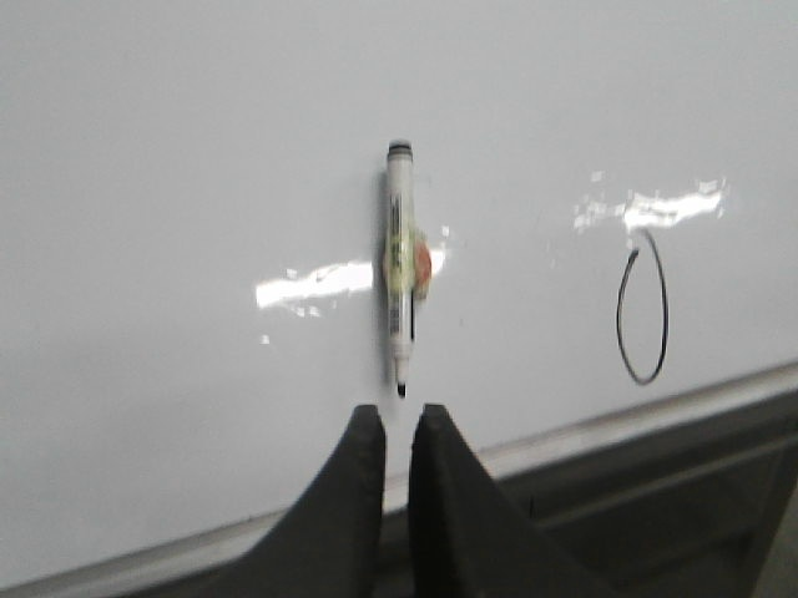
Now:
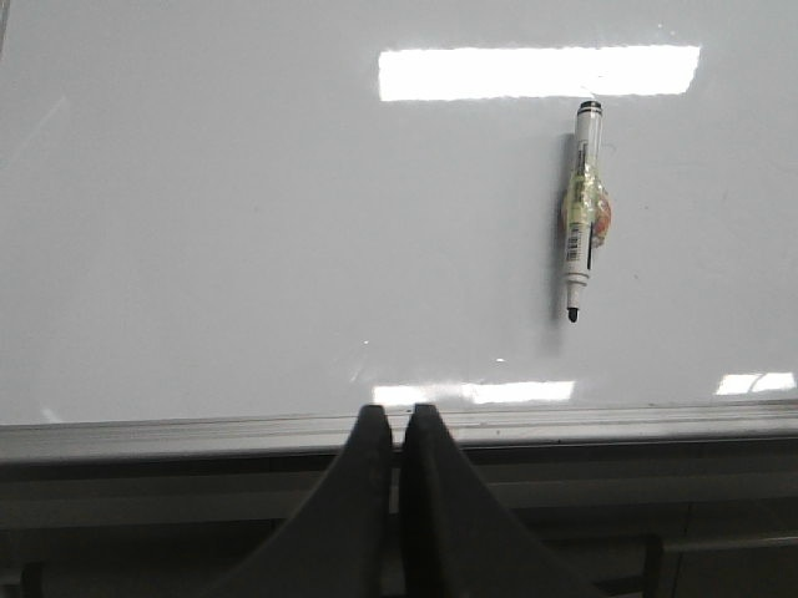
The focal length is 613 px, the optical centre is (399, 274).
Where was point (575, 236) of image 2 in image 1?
[396, 306]
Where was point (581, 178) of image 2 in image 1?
[397, 239]
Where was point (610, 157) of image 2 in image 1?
[428, 195]
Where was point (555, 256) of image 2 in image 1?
[381, 318]
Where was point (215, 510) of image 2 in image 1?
out of view
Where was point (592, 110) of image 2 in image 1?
[402, 155]
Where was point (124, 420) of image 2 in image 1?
out of view
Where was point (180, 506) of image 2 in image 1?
out of view
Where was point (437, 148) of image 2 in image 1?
[237, 212]
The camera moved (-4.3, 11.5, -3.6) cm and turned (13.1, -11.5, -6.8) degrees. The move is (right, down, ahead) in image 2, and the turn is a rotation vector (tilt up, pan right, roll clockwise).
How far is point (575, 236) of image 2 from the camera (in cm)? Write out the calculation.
Match in image 1: (396, 306)
Lens distortion: small
Without the rotation = (396, 306) rotated by (-13.1, 11.5, 6.8) degrees = (510, 460)
Parallax in y = 460 - 236 = 224 px
Pixels from centre = 460 - 274 = 186 px
Depth = (focal length * move down - pixels from centre * move ahead) / parallax = (613 * 11.5 - 186 * (-3.6)) / 224 = (7049.5 - (-669.6)) / 224 = 7719.1 / 224 = 34.5 cm
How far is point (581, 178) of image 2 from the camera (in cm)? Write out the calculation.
Match in image 1: (397, 239)
Lens distortion: small
Without the rotation = (397, 239) rotated by (-13.1, 11.5, 6.8) degrees = (518, 389)
Parallax in y = 389 - 178 = 211 px
Pixels from centre = 389 - 274 = 115 px
Depth = (focal length * move down - pixels from centre * move ahead) / parallax = (613 * 11.5 - 115 * (-3.6)) / 211 = (7049.5 - (-414)) / 211 = 7463.5 / 211 = 35.4 cm
